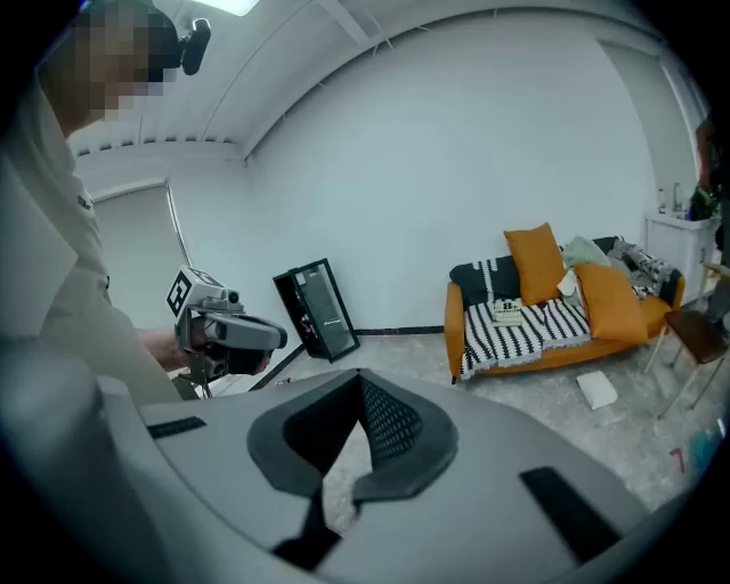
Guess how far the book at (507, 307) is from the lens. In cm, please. 90.7 centimetres
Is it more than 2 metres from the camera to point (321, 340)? No
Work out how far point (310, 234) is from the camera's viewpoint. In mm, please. 1738 millimetres
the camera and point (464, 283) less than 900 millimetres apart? No
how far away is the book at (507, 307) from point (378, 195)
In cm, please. 125.5 centimetres
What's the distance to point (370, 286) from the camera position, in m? 1.675 metres
